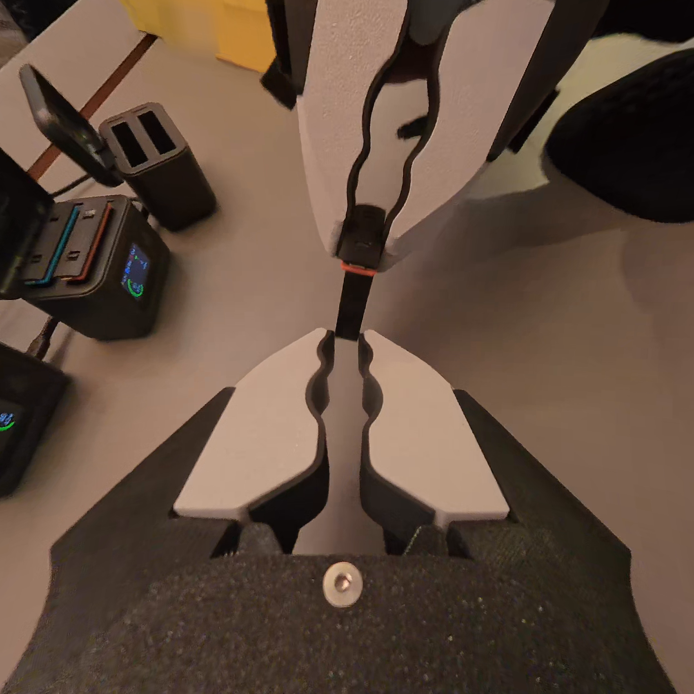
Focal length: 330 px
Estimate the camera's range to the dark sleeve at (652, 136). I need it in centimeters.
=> 22.7 centimeters.
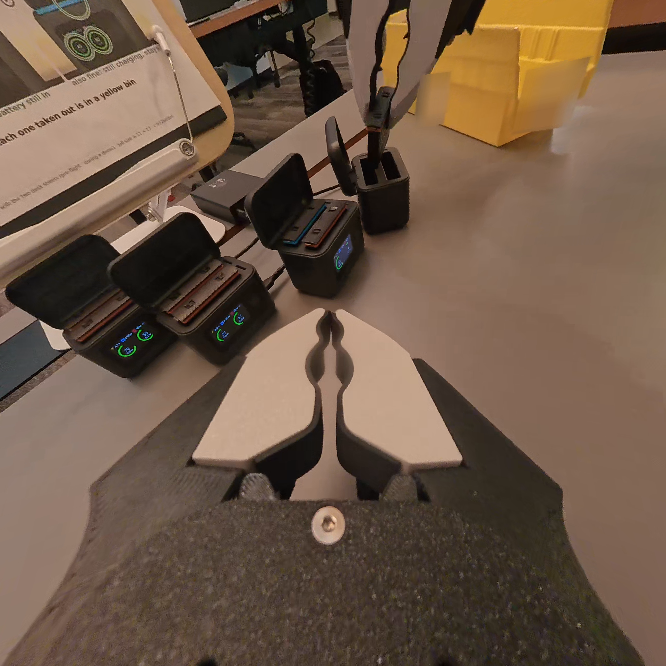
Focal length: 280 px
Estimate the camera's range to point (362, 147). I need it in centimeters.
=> 41.4 centimeters.
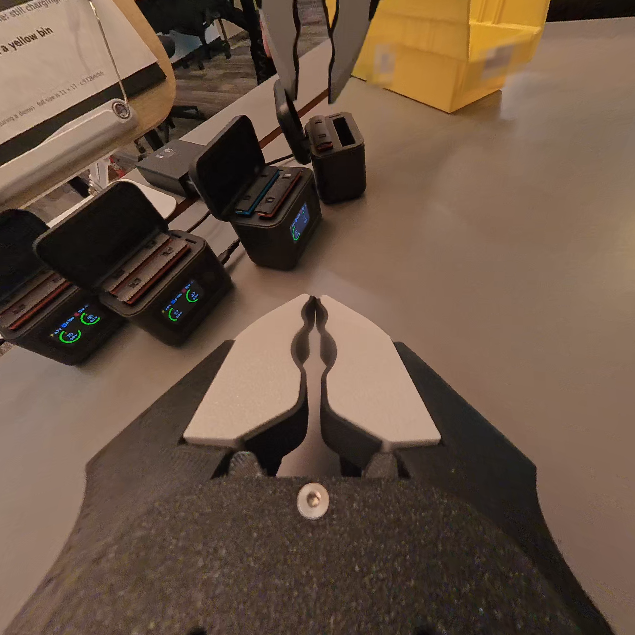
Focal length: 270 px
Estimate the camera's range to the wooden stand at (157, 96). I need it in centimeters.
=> 23.7 centimeters.
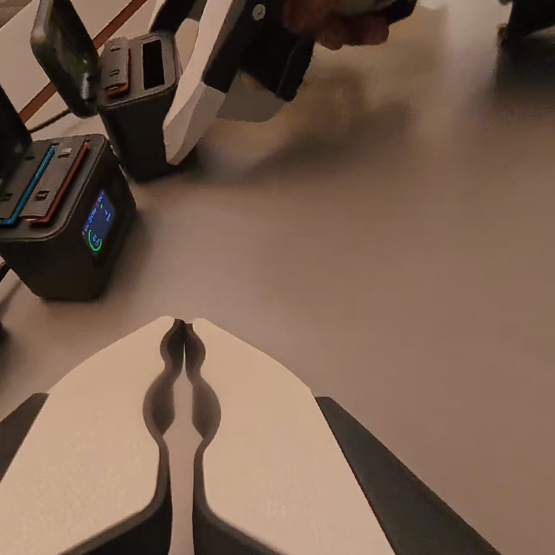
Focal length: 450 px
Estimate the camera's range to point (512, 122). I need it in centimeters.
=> 27.5 centimeters.
